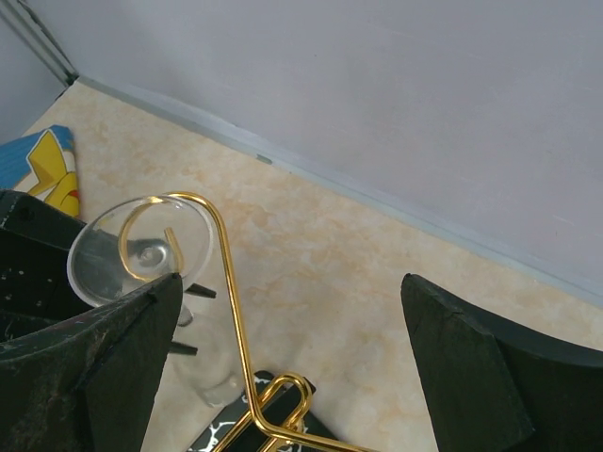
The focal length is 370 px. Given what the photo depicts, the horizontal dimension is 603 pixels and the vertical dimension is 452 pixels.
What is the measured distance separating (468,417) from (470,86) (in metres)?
0.286

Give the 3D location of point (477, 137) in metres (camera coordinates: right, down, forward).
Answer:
(0.166, -0.086, 0.346)

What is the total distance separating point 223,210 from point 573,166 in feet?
1.328

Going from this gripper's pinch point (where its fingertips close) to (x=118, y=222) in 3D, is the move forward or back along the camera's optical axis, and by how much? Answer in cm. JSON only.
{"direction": "forward", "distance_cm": 5.4}

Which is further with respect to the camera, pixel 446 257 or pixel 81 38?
pixel 81 38

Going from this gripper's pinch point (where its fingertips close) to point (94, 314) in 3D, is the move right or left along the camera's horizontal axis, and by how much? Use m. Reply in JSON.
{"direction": "left", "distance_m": 0.052}

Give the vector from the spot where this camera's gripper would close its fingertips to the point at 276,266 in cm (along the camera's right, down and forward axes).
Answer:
(-2.9, 2.8, 33.2)

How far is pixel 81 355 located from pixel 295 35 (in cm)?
35.6

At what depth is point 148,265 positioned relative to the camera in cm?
20.1

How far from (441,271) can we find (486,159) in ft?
0.501

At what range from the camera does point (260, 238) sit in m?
0.500

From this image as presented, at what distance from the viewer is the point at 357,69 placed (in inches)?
13.95

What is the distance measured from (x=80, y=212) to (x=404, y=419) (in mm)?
524

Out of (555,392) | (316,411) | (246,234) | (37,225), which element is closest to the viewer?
(555,392)

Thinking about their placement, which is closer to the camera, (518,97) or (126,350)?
(126,350)

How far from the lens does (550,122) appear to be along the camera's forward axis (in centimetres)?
29.3

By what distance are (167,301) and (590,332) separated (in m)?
0.471

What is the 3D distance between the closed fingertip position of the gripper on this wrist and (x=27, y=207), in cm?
15.6

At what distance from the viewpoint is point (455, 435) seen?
3.97 inches

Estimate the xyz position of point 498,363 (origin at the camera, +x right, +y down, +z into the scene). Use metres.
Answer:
(0.043, 0.029, 0.080)

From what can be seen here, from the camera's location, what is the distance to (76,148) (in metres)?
0.604

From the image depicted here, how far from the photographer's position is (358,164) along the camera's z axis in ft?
1.600

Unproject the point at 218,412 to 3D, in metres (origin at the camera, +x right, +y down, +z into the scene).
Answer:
(-0.095, 0.209, 0.417)

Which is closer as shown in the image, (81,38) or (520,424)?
(520,424)

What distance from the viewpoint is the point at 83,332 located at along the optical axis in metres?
0.085

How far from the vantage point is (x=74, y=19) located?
1.829 ft

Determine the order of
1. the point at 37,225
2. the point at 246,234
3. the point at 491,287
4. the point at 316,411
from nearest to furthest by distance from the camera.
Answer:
the point at 37,225 < the point at 316,411 < the point at 491,287 < the point at 246,234
